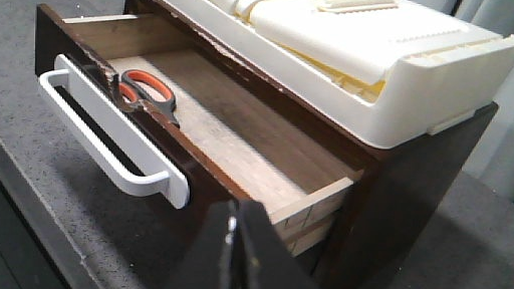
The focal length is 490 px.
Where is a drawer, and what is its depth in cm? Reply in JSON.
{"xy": [244, 143], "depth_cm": 48.5}
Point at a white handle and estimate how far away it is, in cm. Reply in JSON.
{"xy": [164, 179], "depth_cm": 34.7}
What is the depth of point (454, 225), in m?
0.675
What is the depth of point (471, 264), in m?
0.613
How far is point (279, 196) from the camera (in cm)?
42.7
